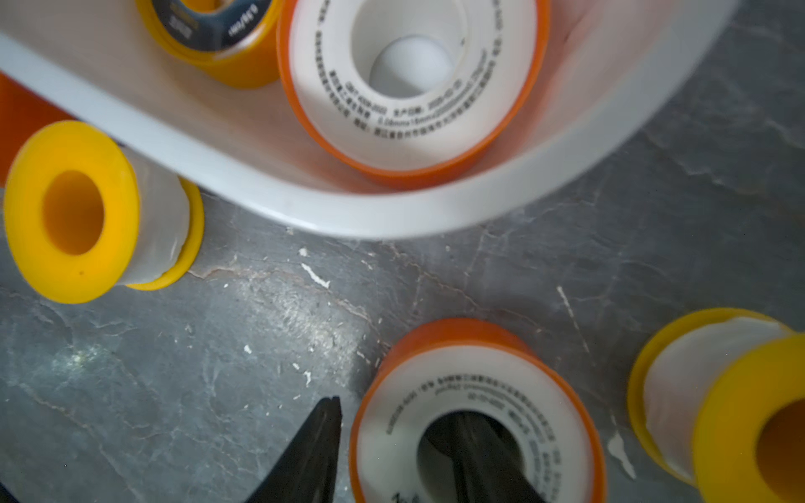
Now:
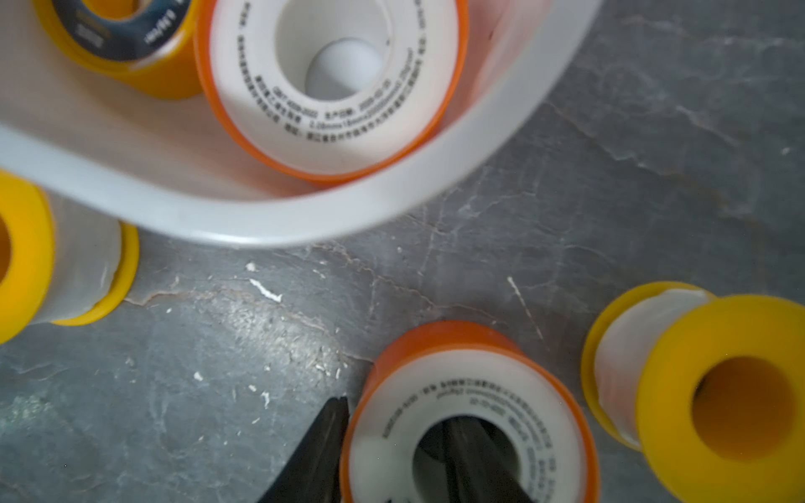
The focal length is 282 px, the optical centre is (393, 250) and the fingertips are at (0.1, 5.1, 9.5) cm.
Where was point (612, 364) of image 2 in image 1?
[666, 388]
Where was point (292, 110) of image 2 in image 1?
[362, 106]
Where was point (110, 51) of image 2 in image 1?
[196, 42]
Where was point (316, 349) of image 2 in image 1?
[358, 337]
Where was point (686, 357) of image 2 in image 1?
[757, 391]
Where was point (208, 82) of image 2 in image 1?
[286, 75]
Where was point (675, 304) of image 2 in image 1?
[744, 333]
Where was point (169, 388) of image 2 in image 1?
[221, 357]
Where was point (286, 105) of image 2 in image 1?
[357, 101]
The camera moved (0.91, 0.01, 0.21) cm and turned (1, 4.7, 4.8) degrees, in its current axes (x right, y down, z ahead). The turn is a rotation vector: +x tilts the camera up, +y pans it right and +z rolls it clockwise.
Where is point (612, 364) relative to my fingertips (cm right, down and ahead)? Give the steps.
Match in image 1: (666, 388)
Lens distortion: small
Corrected for the turn = (666, 388) rotated by (-1, -4.7, -4.8) degrees = (636, 363)
Parallax in x = 636 - 612 = 24 px
Pixels from centre = 636 - 393 = 243 px
Depth = (focal length × move right - pixels from centre × move ahead) / parallax = (282 × 0.91 - 243 × 0.21) / 24 = (256.62 - 51.03) / 24 = 205.59 / 24 = 8.6 cm
Right of the camera ≈ 6.7 cm
Down from the camera ≈ 3.2 cm
From the fingertips = (right, down, depth) - fingertips = (6.7, 3.2, 8.6) - (0.1, 5.1, 9.5) = (6.6, -1.9, -0.9) cm
Between the fingers? no
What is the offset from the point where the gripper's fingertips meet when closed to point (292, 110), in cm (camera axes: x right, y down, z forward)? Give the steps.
Match in image 1: (362, 106)
Lens distortion: small
Corrected for the turn = (362, 106) rotated by (-1, -4.7, -4.8) degrees = (327, 114)
Parallax in x = 327 - 292 = 35 px
Pixels from centre = 327 - 393 = -66 px
Depth = (focal length × move right - pixels from centre × move ahead) / parallax = (282 × 0.91 - (-66) × 0.21) / 35 = (256.62 - (-13.86)) / 35 = 270.48 / 35 = 7.7 cm
Right of the camera ≈ -2.8 cm
Down from the camera ≈ -3.6 cm
From the fingertips = (right, down, depth) - fingertips = (-2.8, -3.6, 7.7) - (0.1, 5.1, 9.5) = (-2.9, -8.7, -1.8) cm
Between the fingers? no
